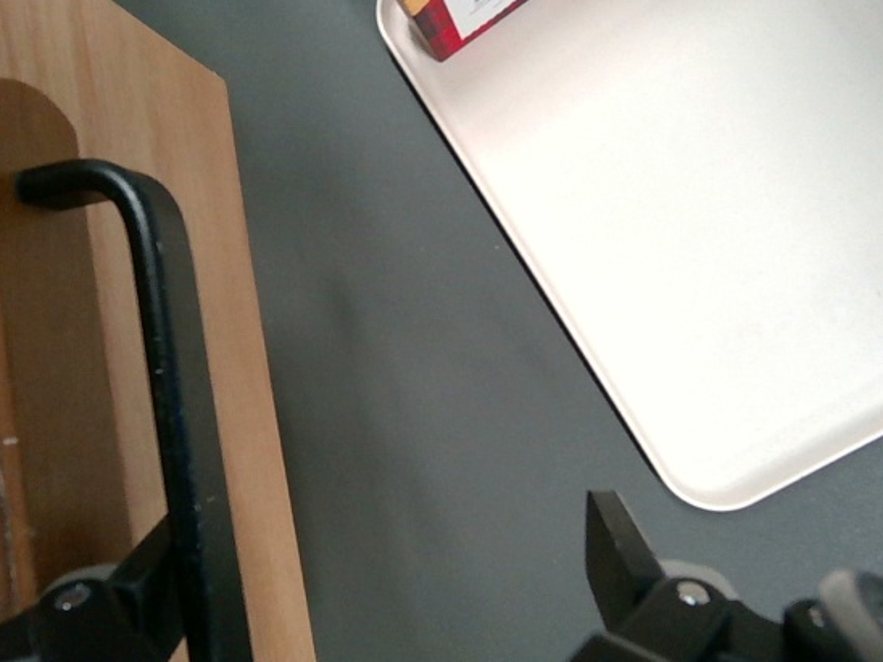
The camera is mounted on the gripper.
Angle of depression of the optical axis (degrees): 78
